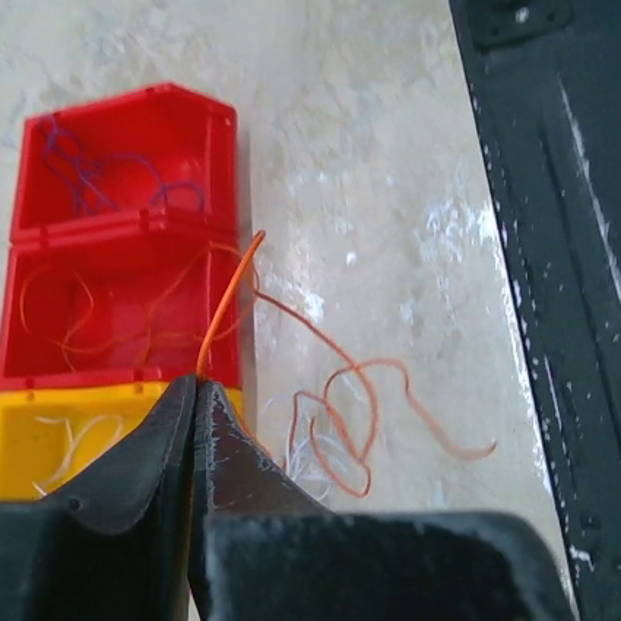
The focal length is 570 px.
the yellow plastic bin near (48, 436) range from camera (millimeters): 463
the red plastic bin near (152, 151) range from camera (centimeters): 52.5
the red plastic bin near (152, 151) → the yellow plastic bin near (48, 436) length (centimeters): 26.7
